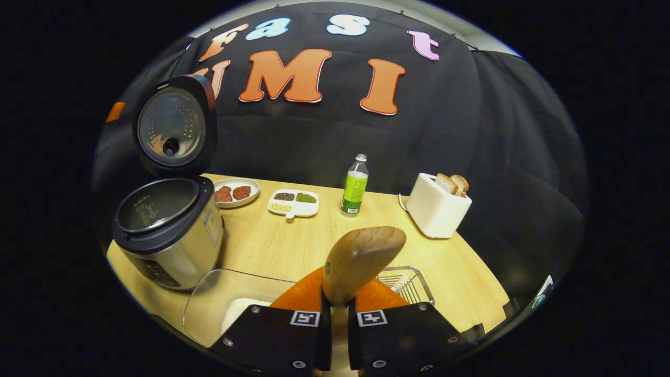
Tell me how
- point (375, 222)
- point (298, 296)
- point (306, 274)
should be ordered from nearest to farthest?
point (298, 296)
point (306, 274)
point (375, 222)

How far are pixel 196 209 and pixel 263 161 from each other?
1.672 ft

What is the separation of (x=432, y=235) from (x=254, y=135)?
0.752m

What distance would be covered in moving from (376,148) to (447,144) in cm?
36.1

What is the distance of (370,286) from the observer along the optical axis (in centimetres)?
10.1

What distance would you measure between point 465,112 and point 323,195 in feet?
2.685

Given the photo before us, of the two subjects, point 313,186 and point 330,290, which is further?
point 313,186

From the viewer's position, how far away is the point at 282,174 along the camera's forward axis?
2.230 feet

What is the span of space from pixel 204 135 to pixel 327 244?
35.9cm

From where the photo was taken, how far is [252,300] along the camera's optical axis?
18.2 centimetres

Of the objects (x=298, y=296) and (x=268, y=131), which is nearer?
(x=298, y=296)

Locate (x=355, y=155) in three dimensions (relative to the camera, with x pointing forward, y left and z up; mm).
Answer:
(652, -74, 165)

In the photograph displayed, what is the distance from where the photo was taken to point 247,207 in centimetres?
46.1

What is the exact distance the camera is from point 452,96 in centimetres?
51.2

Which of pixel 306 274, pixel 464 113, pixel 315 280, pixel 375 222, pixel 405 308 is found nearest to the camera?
pixel 405 308

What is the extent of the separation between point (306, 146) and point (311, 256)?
18.52 inches

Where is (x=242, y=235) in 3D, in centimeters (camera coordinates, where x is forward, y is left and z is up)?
(34.7, 22.7, -11.8)

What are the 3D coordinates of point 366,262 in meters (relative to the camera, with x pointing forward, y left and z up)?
(0.073, -0.014, -0.038)

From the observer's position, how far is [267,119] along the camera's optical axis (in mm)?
562

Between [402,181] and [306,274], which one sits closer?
[306,274]

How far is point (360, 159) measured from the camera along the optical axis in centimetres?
43.4

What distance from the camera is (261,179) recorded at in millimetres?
688

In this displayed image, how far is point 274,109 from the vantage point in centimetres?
54.4
